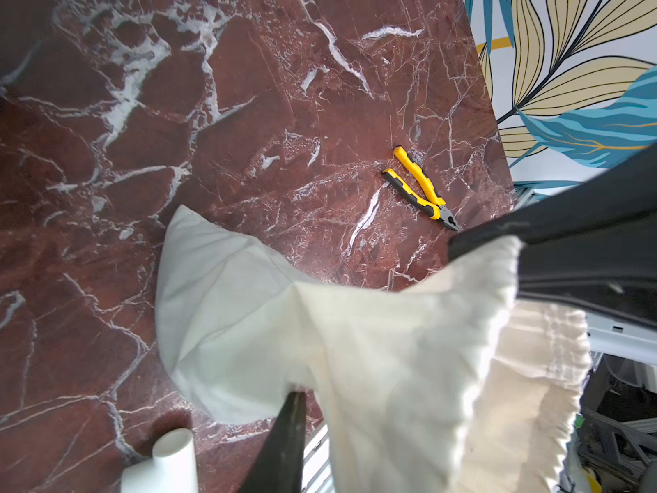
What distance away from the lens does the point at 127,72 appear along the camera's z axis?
257 mm

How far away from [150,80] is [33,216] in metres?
0.149

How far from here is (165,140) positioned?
0.273 m

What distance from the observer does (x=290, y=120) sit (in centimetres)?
33.4

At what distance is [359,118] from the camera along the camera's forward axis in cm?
38.4

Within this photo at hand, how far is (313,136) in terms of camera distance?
35.0 cm

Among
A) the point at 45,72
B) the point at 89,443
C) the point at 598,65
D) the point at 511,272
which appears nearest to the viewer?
the point at 511,272

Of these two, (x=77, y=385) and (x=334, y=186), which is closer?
(x=77, y=385)

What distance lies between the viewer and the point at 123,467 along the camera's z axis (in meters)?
0.268

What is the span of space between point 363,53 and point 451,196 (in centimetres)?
26.1

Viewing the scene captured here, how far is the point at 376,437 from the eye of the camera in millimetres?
67

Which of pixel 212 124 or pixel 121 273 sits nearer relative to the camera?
pixel 121 273

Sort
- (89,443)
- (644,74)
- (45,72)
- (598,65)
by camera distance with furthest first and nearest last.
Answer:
(598,65)
(644,74)
(89,443)
(45,72)

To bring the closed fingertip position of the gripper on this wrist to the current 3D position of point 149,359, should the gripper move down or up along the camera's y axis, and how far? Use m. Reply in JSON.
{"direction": "down", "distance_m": 0.054}

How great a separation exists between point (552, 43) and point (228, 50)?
0.533 metres

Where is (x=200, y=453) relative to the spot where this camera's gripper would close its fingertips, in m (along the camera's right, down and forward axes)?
(-0.139, 0.159, 0.206)

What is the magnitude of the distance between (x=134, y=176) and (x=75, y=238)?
0.069 meters

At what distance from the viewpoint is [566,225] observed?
6.3cm

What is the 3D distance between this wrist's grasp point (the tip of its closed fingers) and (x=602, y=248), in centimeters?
8.5

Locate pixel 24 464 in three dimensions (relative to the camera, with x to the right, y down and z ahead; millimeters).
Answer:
(-254, 170, 235)

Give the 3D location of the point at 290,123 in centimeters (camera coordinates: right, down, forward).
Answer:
(-4.6, -13.9, 33.5)

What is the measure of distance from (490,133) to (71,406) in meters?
0.705

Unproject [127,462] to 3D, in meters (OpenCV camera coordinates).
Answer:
(-0.193, 0.195, 0.270)

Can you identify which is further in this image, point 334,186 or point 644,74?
point 644,74

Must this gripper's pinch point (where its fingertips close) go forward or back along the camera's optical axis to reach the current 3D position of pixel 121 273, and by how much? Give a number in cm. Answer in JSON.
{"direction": "forward", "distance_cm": 16.6}

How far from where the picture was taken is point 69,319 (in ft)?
0.802

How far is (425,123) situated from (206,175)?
0.345 m
